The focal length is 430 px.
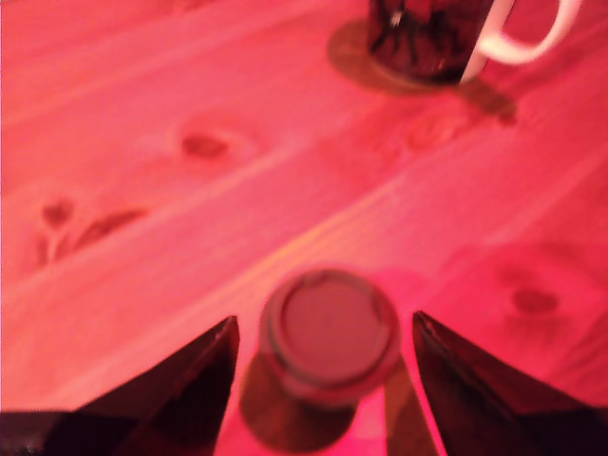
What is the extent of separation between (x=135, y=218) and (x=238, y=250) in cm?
4.6

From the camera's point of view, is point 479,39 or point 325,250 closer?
point 325,250

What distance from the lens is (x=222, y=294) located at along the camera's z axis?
0.16 m

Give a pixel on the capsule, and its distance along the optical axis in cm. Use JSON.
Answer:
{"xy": [328, 332], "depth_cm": 10.3}

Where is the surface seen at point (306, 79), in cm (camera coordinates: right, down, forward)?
(0.0, -8.3, 23.3)

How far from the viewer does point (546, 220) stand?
176 millimetres

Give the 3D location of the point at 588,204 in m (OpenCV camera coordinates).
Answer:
(0.118, -0.011, 0.181)

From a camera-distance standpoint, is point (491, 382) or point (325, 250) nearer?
point (491, 382)

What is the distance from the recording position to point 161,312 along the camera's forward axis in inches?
5.96

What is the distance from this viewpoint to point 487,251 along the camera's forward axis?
0.548 ft

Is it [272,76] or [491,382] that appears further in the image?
[272,76]

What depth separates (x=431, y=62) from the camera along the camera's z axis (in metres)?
0.22

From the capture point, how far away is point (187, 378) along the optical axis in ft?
0.30

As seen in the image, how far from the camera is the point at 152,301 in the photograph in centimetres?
15.4

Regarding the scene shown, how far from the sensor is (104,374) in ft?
0.45

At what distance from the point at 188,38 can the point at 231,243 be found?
0.507ft

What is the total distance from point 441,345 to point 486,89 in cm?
17.4

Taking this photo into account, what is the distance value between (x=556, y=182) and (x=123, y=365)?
187mm
